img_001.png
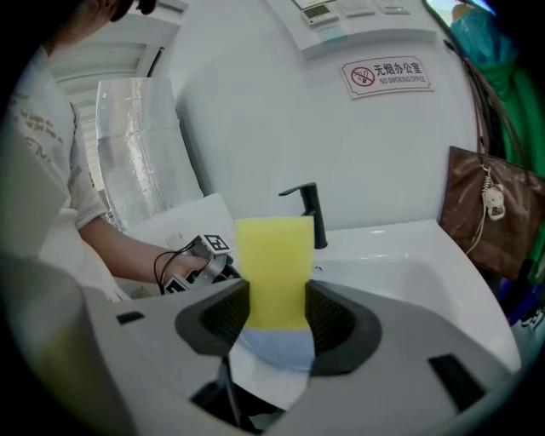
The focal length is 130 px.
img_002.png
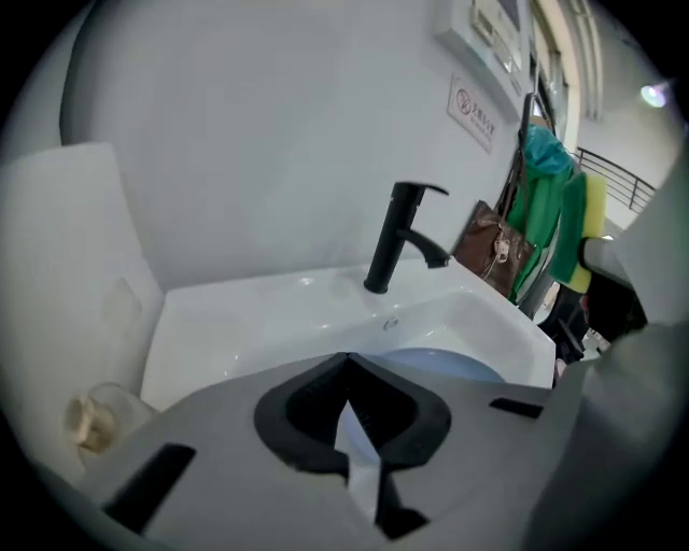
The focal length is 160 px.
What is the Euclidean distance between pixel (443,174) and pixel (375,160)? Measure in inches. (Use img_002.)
approx. 7.9 in
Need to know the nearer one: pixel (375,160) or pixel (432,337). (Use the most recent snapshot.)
pixel (375,160)
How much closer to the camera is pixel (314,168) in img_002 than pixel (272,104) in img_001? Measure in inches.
4.2 in
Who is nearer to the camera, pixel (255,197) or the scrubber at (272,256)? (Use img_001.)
the scrubber at (272,256)
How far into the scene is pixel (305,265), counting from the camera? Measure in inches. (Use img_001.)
approx. 4.0 in
